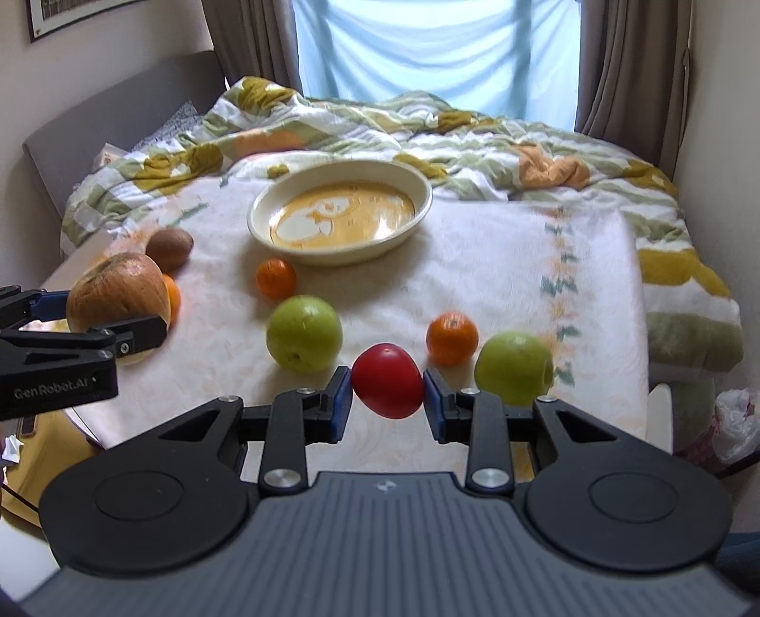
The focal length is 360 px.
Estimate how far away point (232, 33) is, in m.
1.260
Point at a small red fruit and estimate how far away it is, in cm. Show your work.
Location: (387, 387)
Edge pixels: (368, 348), (407, 417)
Size in pixels = √((407 − 368)² + (417 − 348)²) = 79 px
True size ≈ 3.1 cm
Depth = focal length × true size ÷ size in pixels = 360 × 3.1 ÷ 79 = 14.1 cm
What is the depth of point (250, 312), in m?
0.297
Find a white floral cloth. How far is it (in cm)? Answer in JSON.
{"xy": [499, 266], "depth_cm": 31.6}
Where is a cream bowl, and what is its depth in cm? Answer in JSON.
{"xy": [423, 209], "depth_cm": 33.0}
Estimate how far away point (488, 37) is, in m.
1.142
